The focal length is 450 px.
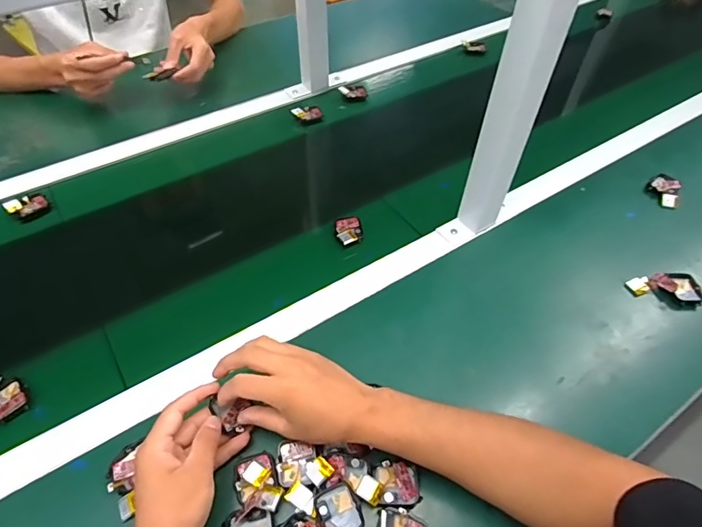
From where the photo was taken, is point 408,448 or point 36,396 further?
point 36,396

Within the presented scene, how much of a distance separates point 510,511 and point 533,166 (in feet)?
4.483

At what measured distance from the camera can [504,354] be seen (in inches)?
21.44

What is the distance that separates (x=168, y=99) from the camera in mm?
917

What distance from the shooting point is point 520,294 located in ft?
1.809

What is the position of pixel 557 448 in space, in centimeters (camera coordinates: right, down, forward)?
(17.3, 15.5, 37.9)

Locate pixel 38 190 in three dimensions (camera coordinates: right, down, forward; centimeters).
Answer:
(-45.3, -10.5, 65.0)

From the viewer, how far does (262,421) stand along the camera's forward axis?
1.374 ft

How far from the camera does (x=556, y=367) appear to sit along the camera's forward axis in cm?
51.4

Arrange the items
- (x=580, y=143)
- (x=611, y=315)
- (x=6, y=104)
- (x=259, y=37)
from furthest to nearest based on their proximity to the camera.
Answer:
(x=580, y=143) → (x=259, y=37) → (x=6, y=104) → (x=611, y=315)

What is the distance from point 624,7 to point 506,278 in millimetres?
1005

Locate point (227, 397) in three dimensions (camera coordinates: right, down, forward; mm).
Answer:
(-109, 118, 397)

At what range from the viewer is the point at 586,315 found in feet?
1.749

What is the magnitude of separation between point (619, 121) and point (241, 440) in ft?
4.244

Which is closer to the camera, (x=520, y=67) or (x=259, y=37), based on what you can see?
(x=520, y=67)

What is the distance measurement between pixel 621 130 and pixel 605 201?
78.2cm

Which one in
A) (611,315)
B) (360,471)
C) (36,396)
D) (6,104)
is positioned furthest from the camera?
(6,104)

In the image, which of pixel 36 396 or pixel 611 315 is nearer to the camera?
pixel 36 396

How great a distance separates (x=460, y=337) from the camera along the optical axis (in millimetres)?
566

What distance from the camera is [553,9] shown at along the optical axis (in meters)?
0.403

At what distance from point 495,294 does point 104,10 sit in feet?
3.000

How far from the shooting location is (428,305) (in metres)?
0.579

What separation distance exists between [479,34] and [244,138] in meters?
0.506
